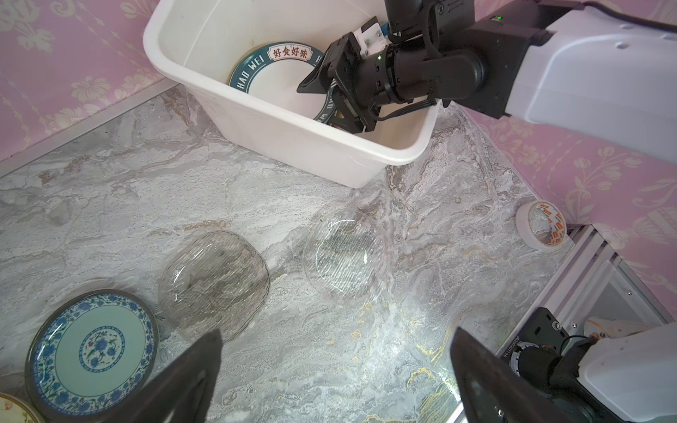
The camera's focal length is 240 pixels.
Should someone behind the camera, looking the same way, grab the teal floral plate seen at [92, 348] with their left or right hand if they want to reach across their body? right
Could the gripper sweep through the whole left half of the photo and hit the part of the teal floral plate seen at [92, 348]? yes
